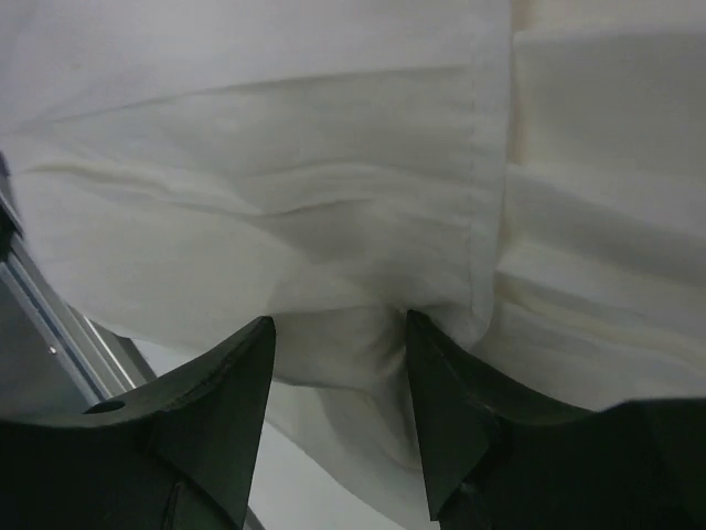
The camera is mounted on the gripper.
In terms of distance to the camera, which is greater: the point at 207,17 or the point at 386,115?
That would be the point at 207,17.
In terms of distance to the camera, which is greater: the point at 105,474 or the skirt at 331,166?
That would be the skirt at 331,166.
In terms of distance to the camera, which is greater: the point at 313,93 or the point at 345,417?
That would be the point at 345,417.
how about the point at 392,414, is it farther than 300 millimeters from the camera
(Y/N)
N
